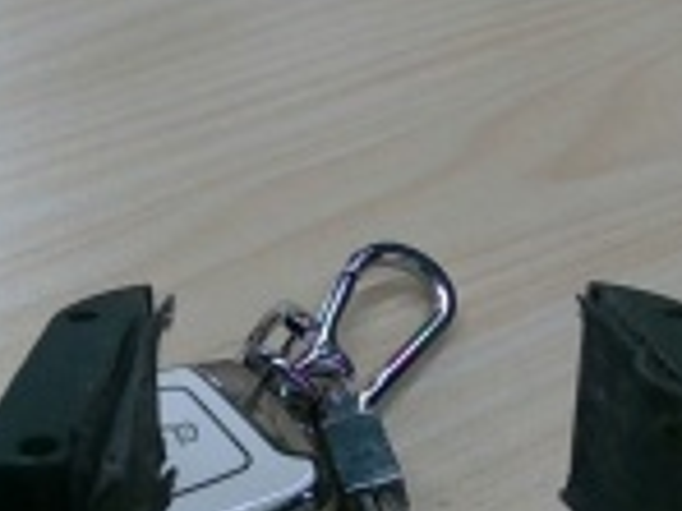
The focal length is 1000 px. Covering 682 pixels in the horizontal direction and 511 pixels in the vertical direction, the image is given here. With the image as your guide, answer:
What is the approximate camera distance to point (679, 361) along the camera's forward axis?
3.33 inches

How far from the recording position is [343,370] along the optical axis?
0.169m

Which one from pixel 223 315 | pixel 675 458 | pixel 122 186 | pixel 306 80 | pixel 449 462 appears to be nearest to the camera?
pixel 675 458

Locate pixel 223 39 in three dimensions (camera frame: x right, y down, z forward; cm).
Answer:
(-3.1, -5.6, 26.2)

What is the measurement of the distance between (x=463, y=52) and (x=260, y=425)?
5.56 inches

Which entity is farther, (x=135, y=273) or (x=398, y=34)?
(x=398, y=34)

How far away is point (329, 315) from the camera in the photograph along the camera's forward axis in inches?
7.18

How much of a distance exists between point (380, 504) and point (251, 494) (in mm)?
18

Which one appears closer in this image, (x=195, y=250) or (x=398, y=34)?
(x=195, y=250)

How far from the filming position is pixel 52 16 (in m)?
0.269

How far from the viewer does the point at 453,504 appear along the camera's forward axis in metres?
0.158

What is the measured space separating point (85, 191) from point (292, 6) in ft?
0.305

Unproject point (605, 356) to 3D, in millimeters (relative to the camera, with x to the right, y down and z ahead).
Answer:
(25, 10, 95)

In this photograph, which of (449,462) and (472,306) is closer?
(449,462)

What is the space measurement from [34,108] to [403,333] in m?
0.111

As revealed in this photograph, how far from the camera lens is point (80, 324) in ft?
0.302

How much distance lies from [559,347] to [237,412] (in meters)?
0.065

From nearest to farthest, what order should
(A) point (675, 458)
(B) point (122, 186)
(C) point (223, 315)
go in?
(A) point (675, 458), (C) point (223, 315), (B) point (122, 186)

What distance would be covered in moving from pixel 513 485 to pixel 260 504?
0.148 ft

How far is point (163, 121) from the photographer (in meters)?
0.234

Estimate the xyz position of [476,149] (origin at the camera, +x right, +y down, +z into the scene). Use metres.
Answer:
(0.030, -0.024, 0.229)

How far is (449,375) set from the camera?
17.8 cm

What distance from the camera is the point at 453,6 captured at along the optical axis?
0.279m
